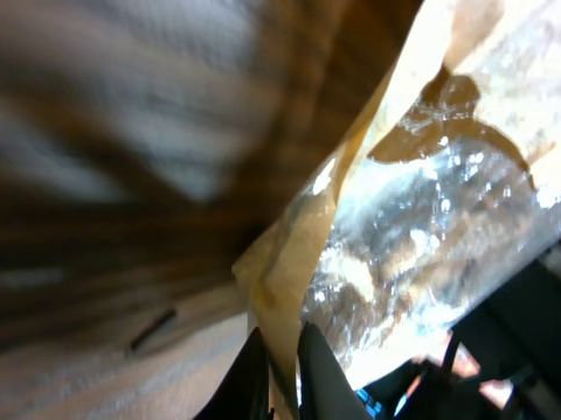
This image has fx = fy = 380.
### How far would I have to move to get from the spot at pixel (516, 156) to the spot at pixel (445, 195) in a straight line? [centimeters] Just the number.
3.1

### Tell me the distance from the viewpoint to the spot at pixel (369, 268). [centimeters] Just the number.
11.9

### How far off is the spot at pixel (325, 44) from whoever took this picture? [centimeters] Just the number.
6.7

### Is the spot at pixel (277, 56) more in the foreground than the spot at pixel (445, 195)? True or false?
true

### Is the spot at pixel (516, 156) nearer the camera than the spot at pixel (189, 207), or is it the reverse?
spot at pixel (189, 207)

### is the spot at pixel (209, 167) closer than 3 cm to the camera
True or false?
false

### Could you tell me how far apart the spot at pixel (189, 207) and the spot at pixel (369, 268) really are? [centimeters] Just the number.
6.9

